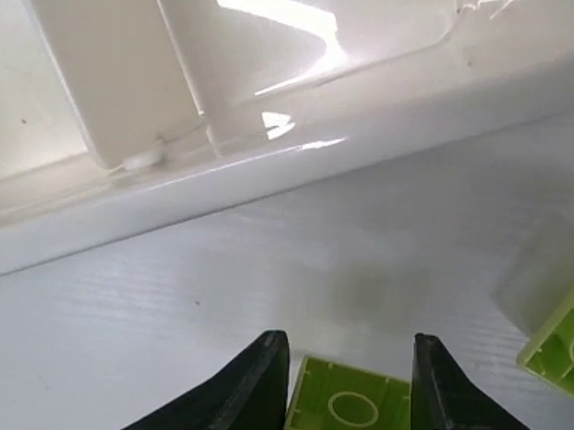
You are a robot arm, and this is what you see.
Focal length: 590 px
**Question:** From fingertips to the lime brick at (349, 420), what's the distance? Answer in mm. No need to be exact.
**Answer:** 18 millimetres away.

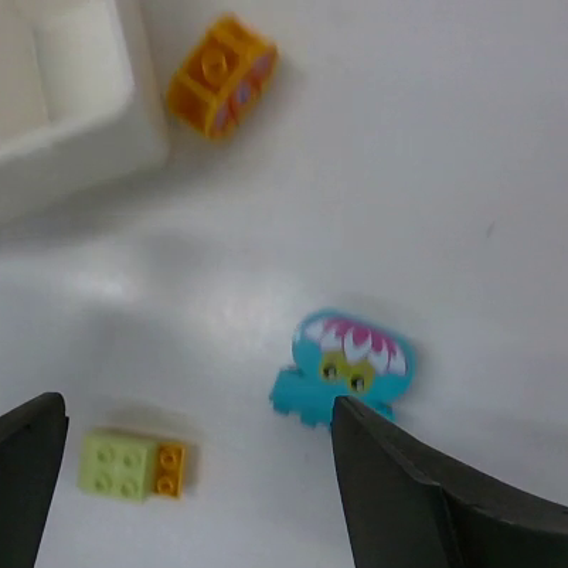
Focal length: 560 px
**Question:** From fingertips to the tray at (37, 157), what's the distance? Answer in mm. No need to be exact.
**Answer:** 191 millimetres away.

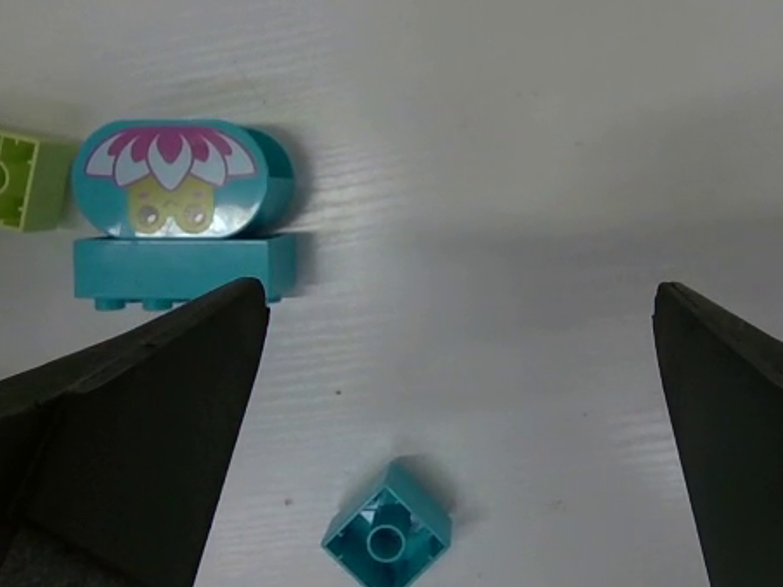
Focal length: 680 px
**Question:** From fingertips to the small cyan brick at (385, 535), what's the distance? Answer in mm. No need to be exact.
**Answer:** 131 millimetres away.

